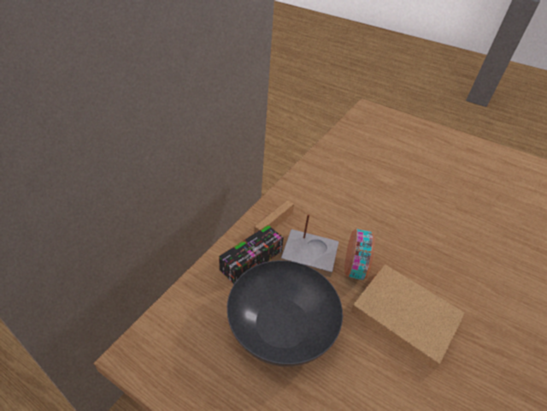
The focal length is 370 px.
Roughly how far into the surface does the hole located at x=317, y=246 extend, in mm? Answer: 5
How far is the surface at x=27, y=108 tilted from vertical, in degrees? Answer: 0
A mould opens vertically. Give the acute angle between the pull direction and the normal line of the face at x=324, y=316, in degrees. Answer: 36
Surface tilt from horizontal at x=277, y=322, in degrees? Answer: 0
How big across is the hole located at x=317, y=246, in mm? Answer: 38
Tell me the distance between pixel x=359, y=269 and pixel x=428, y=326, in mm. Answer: 135
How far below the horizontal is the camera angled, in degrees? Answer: 43
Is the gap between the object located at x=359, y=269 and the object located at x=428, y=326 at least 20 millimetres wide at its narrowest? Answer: Nope
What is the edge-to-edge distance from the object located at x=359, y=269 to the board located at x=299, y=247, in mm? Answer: 18
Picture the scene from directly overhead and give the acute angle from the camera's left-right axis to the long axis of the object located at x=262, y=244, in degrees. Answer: 44
